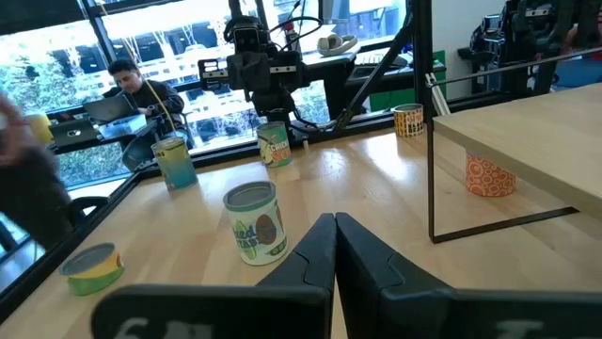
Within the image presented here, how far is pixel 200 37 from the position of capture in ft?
9.687

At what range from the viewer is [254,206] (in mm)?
342

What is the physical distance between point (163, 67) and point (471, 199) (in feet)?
10.804

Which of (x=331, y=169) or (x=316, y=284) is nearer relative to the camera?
(x=316, y=284)

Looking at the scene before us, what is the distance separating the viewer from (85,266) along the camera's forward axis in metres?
0.382

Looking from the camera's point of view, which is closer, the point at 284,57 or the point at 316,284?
the point at 316,284

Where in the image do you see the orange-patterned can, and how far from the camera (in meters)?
(487, 176), 0.407 meters

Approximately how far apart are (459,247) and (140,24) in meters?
3.470

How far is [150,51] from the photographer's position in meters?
2.999

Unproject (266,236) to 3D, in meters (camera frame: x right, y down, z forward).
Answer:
(-0.044, 0.076, 0.361)

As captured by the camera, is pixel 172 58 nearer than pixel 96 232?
No

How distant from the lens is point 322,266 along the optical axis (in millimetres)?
66

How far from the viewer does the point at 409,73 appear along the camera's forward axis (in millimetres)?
1095

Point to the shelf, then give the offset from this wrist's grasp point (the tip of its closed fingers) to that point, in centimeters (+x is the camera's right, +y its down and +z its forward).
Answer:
[527,122], offset (16.7, -5.9, 12.9)

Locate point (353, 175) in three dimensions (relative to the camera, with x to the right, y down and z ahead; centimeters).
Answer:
(9.0, 0.5, 55.4)

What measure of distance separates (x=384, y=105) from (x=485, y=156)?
3.387 feet

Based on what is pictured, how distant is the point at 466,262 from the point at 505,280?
0.038 meters

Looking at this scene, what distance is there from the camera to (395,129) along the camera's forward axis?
2.332 ft

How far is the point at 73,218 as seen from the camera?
0.595 metres
